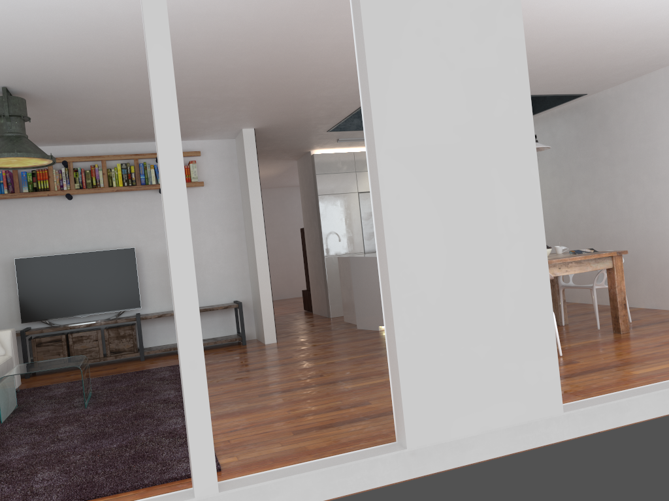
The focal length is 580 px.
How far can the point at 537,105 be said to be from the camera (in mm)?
7556

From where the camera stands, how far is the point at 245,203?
6993mm

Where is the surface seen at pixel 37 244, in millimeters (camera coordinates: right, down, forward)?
(-3316, -69, 6469)

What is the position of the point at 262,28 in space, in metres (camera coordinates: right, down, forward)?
(-0.47, -1.45, 3.79)

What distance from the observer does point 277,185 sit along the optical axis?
1260 centimetres

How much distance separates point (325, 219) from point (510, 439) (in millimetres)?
6122

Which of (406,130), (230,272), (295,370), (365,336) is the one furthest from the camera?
(230,272)

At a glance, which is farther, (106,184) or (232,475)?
(106,184)

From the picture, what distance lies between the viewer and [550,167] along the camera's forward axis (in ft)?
25.1

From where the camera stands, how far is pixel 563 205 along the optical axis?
748cm

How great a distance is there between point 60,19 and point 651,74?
5606 millimetres

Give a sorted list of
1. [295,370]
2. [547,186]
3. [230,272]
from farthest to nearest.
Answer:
1. [547,186]
2. [230,272]
3. [295,370]

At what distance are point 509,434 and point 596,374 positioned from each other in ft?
5.09

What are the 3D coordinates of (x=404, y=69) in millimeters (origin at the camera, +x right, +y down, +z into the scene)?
(293, -763, 2439)

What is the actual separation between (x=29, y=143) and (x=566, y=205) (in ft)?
20.0

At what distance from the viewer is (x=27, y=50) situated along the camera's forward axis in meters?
3.75

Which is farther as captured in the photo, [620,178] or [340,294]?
[340,294]

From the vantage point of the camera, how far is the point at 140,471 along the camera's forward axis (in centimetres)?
288

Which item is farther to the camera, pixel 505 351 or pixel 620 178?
pixel 620 178

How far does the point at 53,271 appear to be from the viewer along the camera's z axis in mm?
6339

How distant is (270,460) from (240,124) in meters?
4.37

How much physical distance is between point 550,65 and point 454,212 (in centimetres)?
361

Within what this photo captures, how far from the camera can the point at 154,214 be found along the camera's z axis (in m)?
6.87
